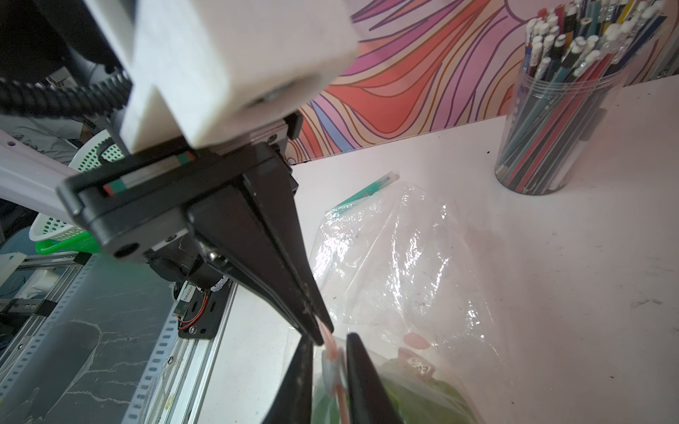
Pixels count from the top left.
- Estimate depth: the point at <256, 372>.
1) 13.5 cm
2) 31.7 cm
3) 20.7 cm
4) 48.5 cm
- 2
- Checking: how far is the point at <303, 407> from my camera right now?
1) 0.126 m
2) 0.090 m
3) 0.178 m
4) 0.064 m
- 4
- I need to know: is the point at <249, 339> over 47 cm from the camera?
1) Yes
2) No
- 2
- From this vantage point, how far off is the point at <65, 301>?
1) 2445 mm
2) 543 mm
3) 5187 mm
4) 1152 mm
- 2
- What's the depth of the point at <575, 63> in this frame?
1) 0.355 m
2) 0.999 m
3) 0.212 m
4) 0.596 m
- 3
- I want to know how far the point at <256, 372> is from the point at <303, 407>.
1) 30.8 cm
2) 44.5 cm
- 1
